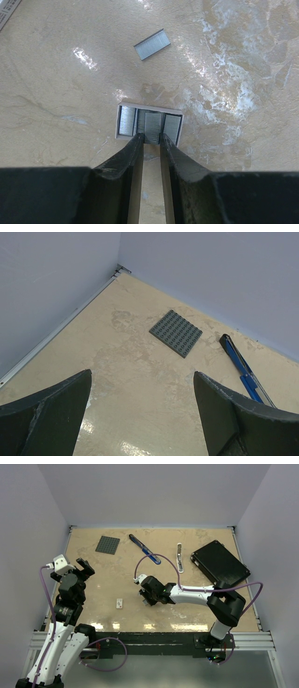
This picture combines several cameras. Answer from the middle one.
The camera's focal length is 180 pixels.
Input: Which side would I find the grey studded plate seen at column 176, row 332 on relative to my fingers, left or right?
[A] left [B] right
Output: [B] right
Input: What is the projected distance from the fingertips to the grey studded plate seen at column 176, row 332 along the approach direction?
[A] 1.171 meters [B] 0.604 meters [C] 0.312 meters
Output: [C] 0.312 meters
